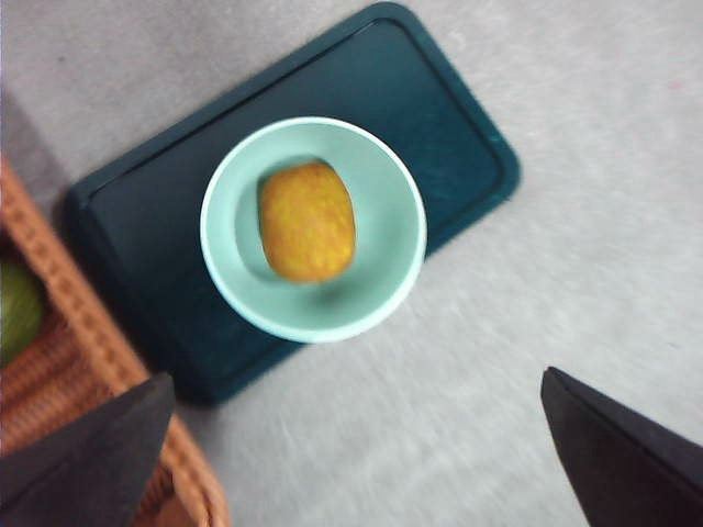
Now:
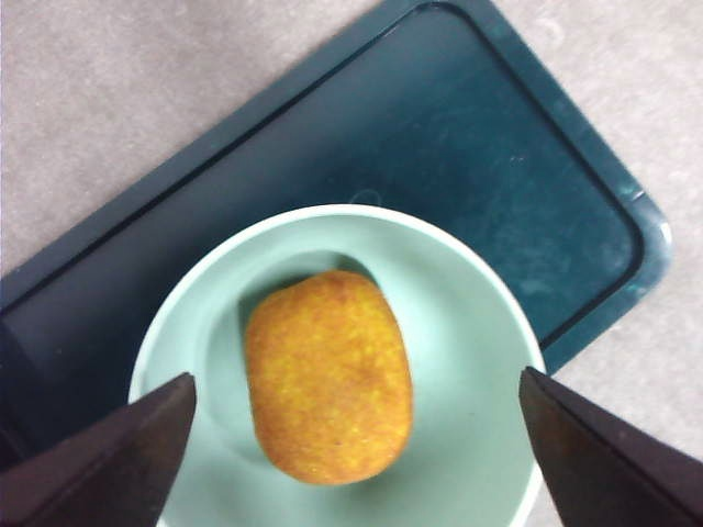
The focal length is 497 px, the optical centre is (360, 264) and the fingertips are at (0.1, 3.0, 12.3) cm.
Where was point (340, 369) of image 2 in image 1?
[314, 209]
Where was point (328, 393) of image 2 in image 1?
[307, 221]
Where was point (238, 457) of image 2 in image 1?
[253, 274]
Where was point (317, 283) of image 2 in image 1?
[303, 167]
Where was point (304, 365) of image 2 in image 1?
[294, 204]
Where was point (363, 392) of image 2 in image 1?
[326, 224]
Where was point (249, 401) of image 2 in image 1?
[260, 235]
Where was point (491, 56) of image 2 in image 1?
[418, 53]
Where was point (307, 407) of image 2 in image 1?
[295, 228]
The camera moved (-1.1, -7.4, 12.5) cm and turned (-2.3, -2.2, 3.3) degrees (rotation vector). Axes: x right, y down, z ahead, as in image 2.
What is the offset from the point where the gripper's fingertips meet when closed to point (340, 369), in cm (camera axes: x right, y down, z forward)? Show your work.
Same point in image 1: (314, 209)
Lens distortion: small
Without the rotation = (314, 209) rotated by (2.3, 2.2, -3.3) degrees = (329, 191)
Shift in y = 191 - 369 = -178 px
Pixels from centre = 191 - 264 = -73 px
Depth = (focal length * move down - pixels from centre * move ahead) / shift = (497 * (-7.4) - (-73) * 12.5) / (-178) = (-3677.8 - (-912.5)) / (-178) = -2765.3 / (-178) = 15.5 cm
Right of the camera = (x - centre x) * depth / focal length = (340 - 360) * 15.5 / 497 = -0.6 cm
Down from the camera = (y - centre y) * depth / focal length = (369 - 264) * 15.5 / 497 = 3.3 cm
From the fingertips = (right, down, depth) - fingertips = (-0.6, 3.3, 15.5) - (0.1, 3.0, 12.3) = (-0.7, 0.3, 3.2) cm
Between the fingers? no
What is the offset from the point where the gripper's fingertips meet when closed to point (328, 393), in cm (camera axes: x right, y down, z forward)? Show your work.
Same point in image 1: (307, 221)
Lens distortion: small
Without the rotation = (307, 221) rotated by (2.3, 2.2, -3.3) degrees = (323, 204)
Shift in y = 204 - 393 = -189 px
Pixels from centre = 204 - 264 = -60 px
Depth = (focal length * move down - pixels from centre * move ahead) / shift = (497 * (-7.4) - (-60) * 12.5) / (-189) = (-3677.8 - (-750)) / (-189) = -2927.8 / (-189) = 15.5 cm
Right of the camera = (x - centre x) * depth / focal length = (328 - 360) * 15.5 / 497 = -1.0 cm
Down from the camera = (y - centre y) * depth / focal length = (393 - 264) * 15.5 / 497 = 4.0 cm
From the fingertips = (right, down, depth) - fingertips = (-1.0, 4.0, 15.5) - (0.1, 3.0, 12.3) = (-1.1, 1.0, 3.2) cm
Between the fingers? no
